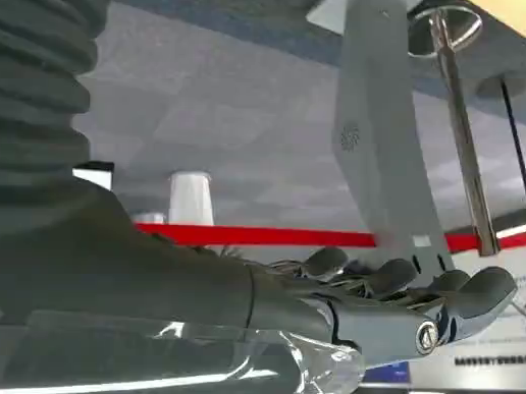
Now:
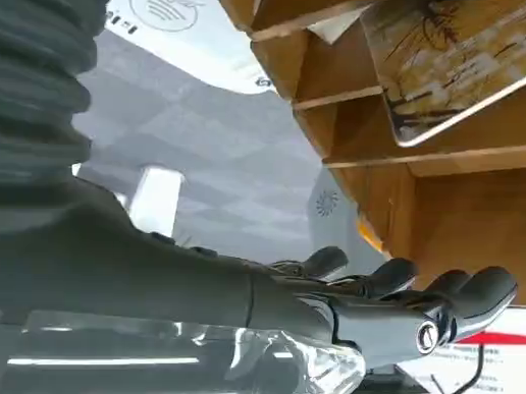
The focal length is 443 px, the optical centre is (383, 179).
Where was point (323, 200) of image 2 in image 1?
[346, 134]
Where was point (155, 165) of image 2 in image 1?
[181, 171]
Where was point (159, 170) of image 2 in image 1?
[185, 175]
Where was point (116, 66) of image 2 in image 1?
[112, 71]
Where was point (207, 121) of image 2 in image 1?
[215, 107]
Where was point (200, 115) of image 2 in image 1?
[207, 102]
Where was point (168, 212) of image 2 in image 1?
[207, 212]
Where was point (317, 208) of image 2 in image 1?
[343, 145]
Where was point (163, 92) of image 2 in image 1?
[165, 86]
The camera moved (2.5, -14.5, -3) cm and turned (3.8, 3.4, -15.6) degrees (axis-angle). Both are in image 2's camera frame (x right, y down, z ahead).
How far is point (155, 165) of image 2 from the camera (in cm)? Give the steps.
Match in image 1: (181, 171)
Lens distortion: small
With the camera's turn undone = (181, 171) rotated by (-3.8, -3.4, 15.6) degrees = (155, 141)
Parallax in y = 141 − 165 = -24 px
Pixels from centre = 141 − 179 = -38 px
Depth = (focal length × move down − pixels from centre × move ahead) / parallax = (443 × (-14.5) − (-38) × (-3)) / (-24) = (-6423.5 − 114) / (-24) = -6537.5 / (-24) = 272.4 cm
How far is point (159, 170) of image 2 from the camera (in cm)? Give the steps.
Match in image 1: (185, 175)
Lens distortion: small
With the camera's turn undone = (185, 175) rotated by (-3.8, -3.4, 15.6) degrees = (158, 146)
Parallax in y = 146 − 170 = -24 px
Pixels from centre = 146 − 179 = -33 px
Depth = (focal length × move down − pixels from centre × move ahead) / parallax = (443 × (-14.5) − (-33) × (-3)) / (-24) = (-6423.5 − 99) / (-24) = -6522.5 / (-24) = 271.8 cm
